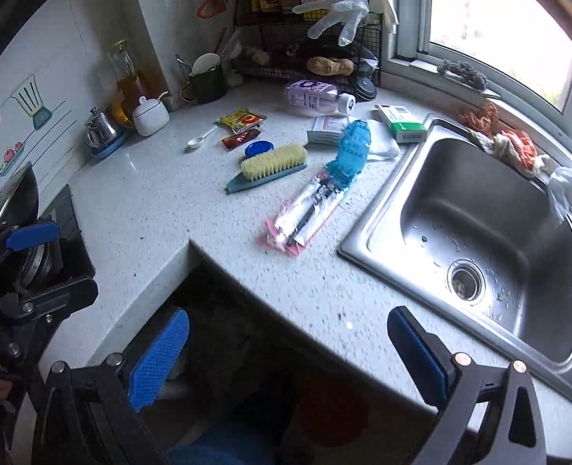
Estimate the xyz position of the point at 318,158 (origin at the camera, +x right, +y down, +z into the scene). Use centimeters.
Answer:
(3.9, -8.9, 27.6)

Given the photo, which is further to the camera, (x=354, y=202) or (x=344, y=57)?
(x=344, y=57)

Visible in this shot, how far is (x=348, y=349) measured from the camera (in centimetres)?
15.4

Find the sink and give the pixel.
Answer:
(477, 224)

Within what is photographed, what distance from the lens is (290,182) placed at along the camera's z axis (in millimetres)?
254

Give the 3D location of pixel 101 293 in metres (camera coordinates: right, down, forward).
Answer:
(-0.199, 0.063, 0.194)

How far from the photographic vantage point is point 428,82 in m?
0.35

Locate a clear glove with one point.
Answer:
(339, 8)

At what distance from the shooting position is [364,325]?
16.5cm

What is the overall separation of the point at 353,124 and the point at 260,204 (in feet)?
0.43

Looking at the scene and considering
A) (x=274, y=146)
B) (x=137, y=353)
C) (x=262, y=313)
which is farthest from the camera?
(x=274, y=146)

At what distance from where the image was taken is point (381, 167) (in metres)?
0.26

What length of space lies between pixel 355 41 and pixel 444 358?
0.49m

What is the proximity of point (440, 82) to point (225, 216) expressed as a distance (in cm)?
47.2

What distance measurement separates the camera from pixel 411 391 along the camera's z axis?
127 mm

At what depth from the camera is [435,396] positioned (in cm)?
5.4

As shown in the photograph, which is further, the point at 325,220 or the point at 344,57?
the point at 344,57

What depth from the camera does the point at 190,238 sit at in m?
0.22

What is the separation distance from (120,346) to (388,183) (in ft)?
1.11

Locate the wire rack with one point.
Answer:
[302, 35]
